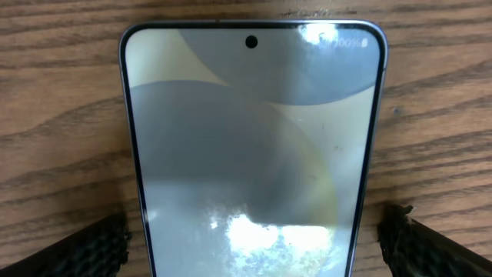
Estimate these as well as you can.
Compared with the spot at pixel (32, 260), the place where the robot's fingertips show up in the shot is higher.
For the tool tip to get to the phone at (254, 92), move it 0in to the right, 2in up and 0in forward.
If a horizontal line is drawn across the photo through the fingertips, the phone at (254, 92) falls above it.
